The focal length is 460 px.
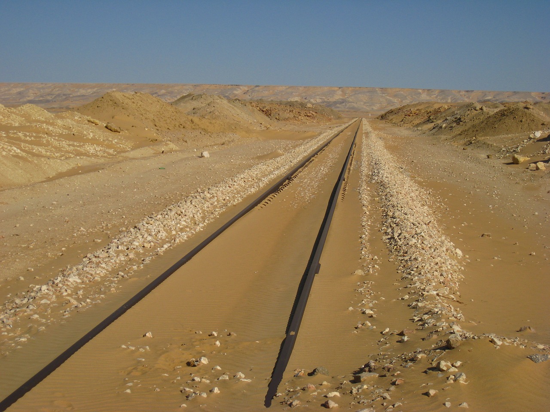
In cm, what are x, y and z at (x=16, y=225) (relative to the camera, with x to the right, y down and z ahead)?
(-693, 51, 1230)

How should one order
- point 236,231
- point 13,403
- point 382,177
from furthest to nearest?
point 382,177 → point 236,231 → point 13,403

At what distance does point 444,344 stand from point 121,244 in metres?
6.93

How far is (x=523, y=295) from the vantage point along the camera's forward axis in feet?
26.9

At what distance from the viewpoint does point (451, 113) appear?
5900 cm

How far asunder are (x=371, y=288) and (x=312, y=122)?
69461 mm

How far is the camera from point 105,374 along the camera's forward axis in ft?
17.9

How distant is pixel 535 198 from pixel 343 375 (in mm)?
14440

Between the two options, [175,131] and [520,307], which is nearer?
[520,307]

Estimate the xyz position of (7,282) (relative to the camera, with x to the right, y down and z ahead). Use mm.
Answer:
(-4906, 1405, 8422)

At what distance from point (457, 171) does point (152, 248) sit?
17.7 meters

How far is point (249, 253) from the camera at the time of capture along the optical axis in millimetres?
9977

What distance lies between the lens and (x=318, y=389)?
5.07 meters

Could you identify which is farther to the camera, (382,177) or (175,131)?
(175,131)

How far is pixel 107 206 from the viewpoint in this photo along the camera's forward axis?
1445 cm

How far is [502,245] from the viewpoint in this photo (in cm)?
1124

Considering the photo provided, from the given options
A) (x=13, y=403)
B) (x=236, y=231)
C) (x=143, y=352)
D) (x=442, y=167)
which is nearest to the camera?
(x=13, y=403)

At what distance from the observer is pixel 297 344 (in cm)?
621

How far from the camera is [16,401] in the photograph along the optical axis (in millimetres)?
4891

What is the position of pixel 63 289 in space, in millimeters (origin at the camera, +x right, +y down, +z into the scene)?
(-3570, 1420, 7773)

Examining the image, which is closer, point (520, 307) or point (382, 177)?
point (520, 307)

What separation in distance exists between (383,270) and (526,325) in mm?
2662

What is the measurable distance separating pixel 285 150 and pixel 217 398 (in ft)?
89.6
